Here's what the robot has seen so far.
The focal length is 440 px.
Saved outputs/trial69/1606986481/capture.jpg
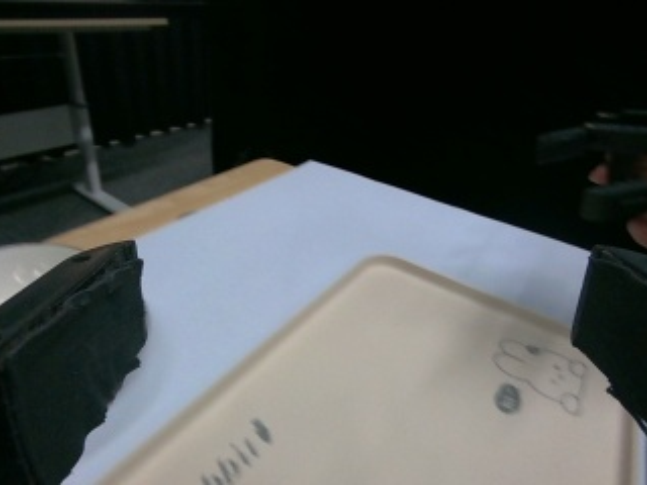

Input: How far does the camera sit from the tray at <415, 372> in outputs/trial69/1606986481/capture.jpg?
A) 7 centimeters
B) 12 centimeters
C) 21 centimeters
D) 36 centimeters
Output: D) 36 centimeters
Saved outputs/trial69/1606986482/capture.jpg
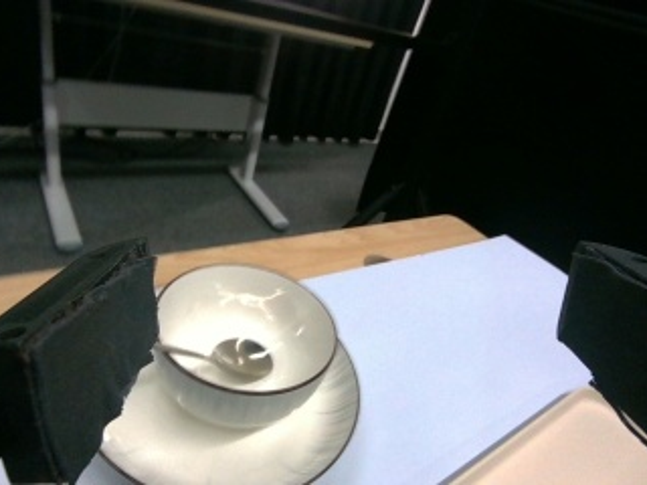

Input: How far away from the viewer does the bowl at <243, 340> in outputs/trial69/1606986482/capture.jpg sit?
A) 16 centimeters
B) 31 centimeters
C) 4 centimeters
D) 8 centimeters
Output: B) 31 centimeters
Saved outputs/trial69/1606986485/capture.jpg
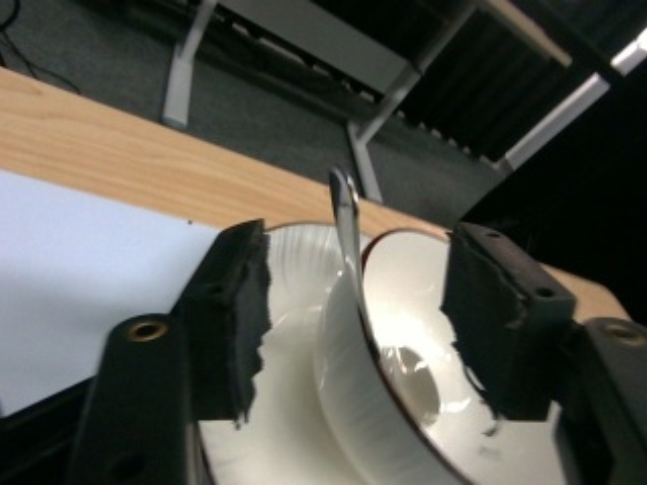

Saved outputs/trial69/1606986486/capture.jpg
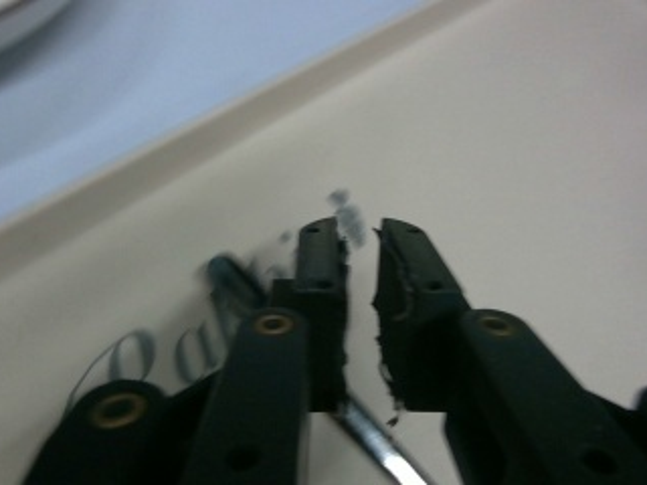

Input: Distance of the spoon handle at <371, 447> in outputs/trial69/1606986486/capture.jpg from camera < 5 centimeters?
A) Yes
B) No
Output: B) No
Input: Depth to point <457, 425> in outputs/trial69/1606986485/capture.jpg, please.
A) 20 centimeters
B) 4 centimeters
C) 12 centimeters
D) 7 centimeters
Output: A) 20 centimeters
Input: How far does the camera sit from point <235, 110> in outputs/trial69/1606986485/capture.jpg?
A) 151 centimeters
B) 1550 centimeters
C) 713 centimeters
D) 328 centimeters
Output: A) 151 centimeters
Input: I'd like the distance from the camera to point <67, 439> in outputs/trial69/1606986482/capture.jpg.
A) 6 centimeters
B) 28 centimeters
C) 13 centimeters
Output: A) 6 centimeters
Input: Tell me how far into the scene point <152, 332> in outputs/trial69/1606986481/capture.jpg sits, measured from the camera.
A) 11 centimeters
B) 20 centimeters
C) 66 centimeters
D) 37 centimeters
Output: D) 37 centimeters
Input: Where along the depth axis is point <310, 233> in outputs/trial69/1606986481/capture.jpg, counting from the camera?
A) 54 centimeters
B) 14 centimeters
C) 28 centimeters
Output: A) 54 centimeters
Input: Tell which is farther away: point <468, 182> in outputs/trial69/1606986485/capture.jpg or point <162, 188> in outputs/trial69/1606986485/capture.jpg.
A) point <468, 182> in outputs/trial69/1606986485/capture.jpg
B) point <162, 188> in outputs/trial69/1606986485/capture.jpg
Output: A) point <468, 182> in outputs/trial69/1606986485/capture.jpg
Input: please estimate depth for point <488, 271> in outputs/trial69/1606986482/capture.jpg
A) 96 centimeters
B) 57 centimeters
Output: B) 57 centimeters
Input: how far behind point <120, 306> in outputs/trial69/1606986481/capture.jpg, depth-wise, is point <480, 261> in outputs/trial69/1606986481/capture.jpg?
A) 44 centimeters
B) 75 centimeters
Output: A) 44 centimeters
